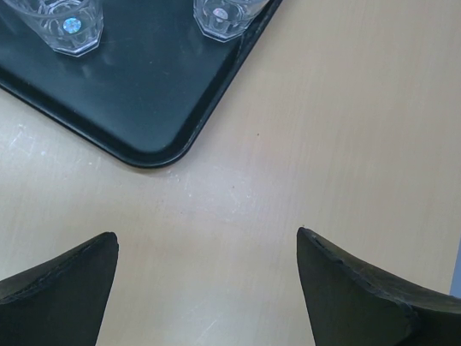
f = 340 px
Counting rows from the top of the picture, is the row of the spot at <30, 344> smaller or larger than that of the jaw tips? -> Larger.
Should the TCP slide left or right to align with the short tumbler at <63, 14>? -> Left.
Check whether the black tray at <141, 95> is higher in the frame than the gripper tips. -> Yes.
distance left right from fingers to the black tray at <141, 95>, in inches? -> Left: 2.2 in.
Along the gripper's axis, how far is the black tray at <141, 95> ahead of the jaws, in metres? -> About 0.160 m.
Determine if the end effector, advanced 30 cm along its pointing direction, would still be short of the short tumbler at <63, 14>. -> No.
